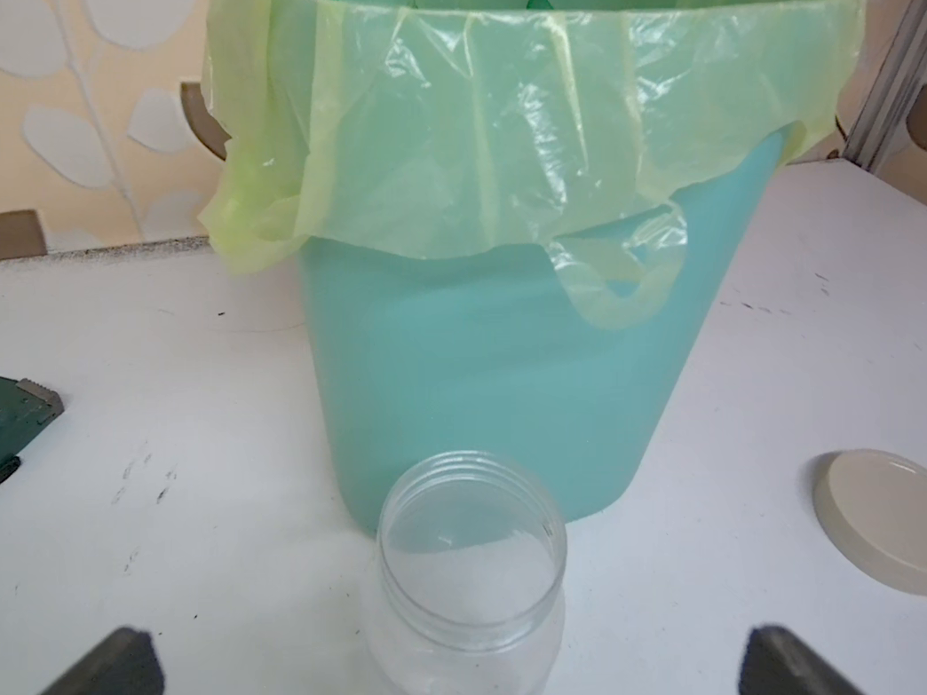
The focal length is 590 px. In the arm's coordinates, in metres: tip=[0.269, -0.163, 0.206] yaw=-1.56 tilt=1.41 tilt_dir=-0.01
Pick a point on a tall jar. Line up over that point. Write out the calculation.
Tall jar: at (470, 619)
Spot straight below the gripper: below the image
Offset right in the image ≈ 0.012 m
Offset up in the image ≈ 0.047 m
Image right, in the arm's axes = (cos(yaw), sin(yaw)) = (cos(-1.56), sin(-1.56)) = (0.011, -1.000)
Image up, in the arm's axes = (-sin(yaw), cos(yaw)) = (1.000, 0.011)
Move = offset right × image right + offset up × image up = 0.012 × (0.011, -1.000) + 0.047 × (1.000, 0.011) = (0.047, -0.011) m
Goal = tip + move = (0.269, -0.163) + (0.047, -0.011) = (0.316, -0.174) m
Distance to move = √(0.047² + (-0.011)²) = 0.048 m
Lined up before moving (within 0.02 m)? 0.048 ≥ 0.02, so no
